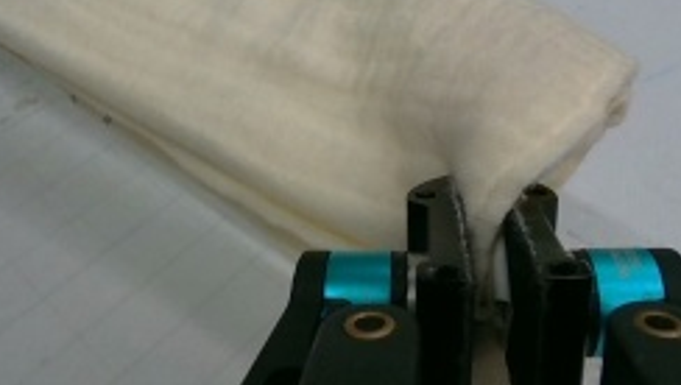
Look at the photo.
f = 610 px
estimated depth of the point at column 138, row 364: 6.7 inches
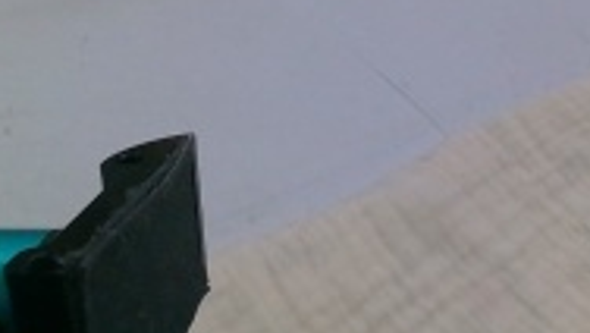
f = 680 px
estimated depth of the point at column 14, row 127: 9.9 inches
